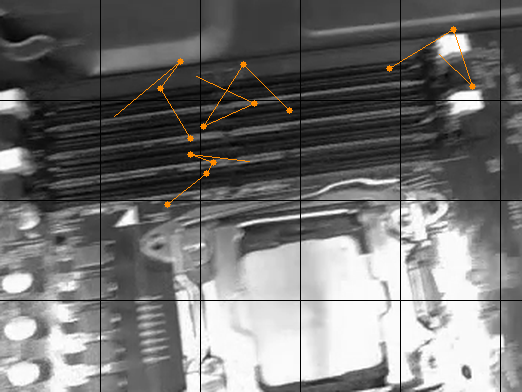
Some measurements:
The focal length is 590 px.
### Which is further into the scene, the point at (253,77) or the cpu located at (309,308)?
The point at (253,77) sits farther back.

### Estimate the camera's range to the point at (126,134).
Depth: 8.1 in.

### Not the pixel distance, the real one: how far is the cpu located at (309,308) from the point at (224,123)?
Looks like 2.8 in.

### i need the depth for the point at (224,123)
Close to 8.2 in.

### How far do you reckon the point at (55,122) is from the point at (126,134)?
They're about 1.0 in apart.

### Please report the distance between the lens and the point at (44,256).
Somewhere near 7.7 in.

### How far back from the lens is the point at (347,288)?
Looks like 7.4 in.

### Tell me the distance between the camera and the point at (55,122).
Roughly 8.0 in.

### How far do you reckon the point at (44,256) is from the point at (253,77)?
Looks like 3.8 in.

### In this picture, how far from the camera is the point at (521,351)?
It's about 7.6 in away.

